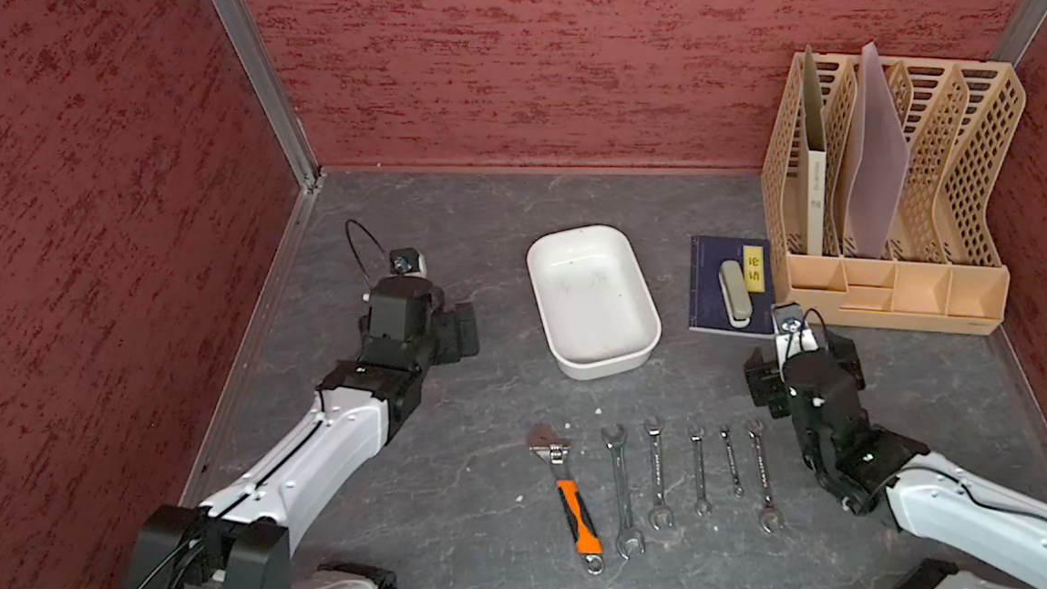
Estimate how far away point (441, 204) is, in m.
1.18
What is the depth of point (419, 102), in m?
1.15
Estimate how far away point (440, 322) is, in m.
0.81
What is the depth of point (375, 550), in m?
0.82
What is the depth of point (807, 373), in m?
0.67
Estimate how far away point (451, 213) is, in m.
1.17
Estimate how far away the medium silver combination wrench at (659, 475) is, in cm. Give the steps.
Edge pixels: (656, 422), (662, 528)
True size ≈ 13.6 cm
Size in pixels = √((662 - 656)² + (528 - 422)²) = 106 px
Focal length ≈ 660 px
Distance from the camera = focal length · true size / size in pixels = 660 · 13.6 / 106 = 84.7 cm
